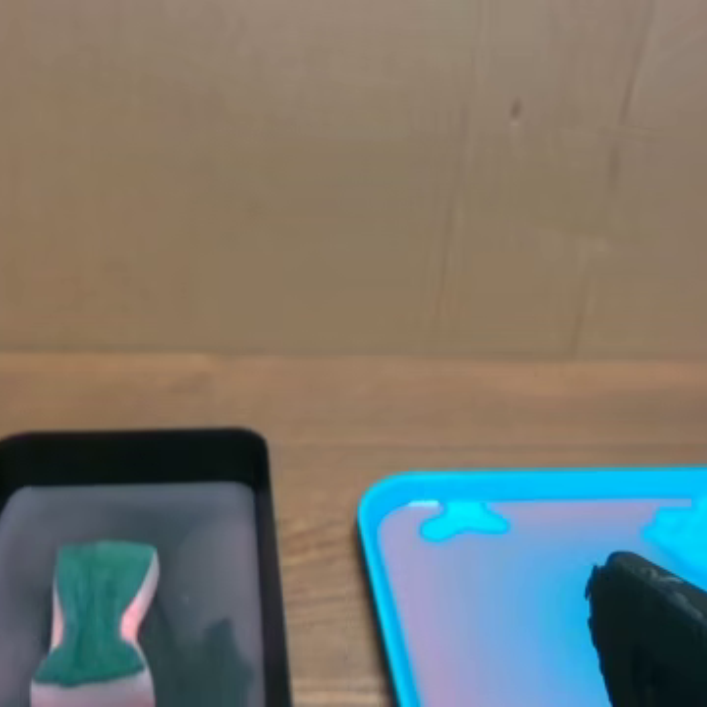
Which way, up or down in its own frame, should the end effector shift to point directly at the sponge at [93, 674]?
down
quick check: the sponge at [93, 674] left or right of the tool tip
left
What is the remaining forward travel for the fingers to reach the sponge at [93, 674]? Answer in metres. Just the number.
0.122
